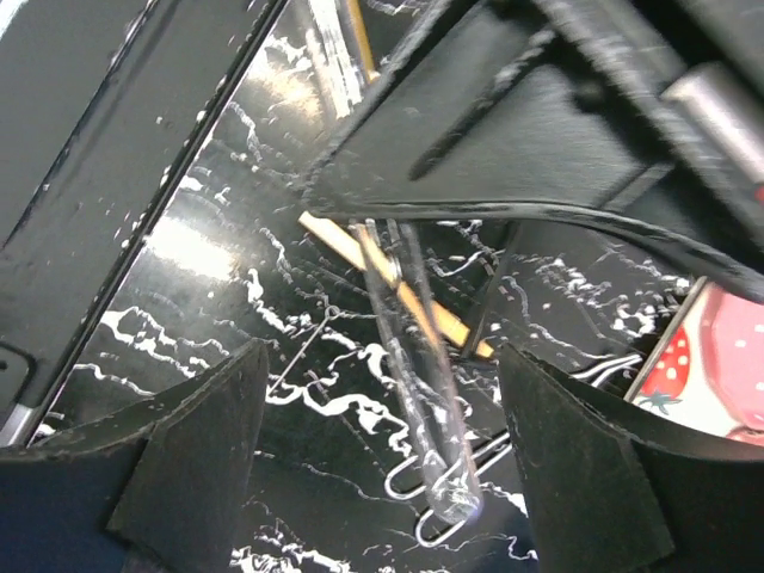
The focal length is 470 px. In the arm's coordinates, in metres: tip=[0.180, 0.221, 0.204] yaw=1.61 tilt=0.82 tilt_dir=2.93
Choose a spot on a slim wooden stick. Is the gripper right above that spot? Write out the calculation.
Slim wooden stick: pixel (325, 229)
Going straight down, the gripper lands at: (315, 297)
Offset right in the picture ≈ 0.007 m
Offset up in the picture ≈ 0.049 m
Picture right, in the arm's axes = (cos(yaw), sin(yaw)) = (cos(1.61), sin(1.61)) = (-0.039, 0.999)
Picture up, in the arm's axes = (-sin(yaw), cos(yaw)) = (-0.999, -0.039)
Move = offset right × picture right + offset up × picture up = 0.007 × (-0.039, 0.999) + 0.049 × (-0.999, -0.039) = (-0.049, 0.005) m
Goal = tip + move = (0.180, 0.221) + (-0.049, 0.005) = (0.131, 0.226) m
Distance to move = √((-0.049)² + 0.005²) = 0.049 m
Lined up (within 0.02 m)? 0.049 ≥ 0.02, so no
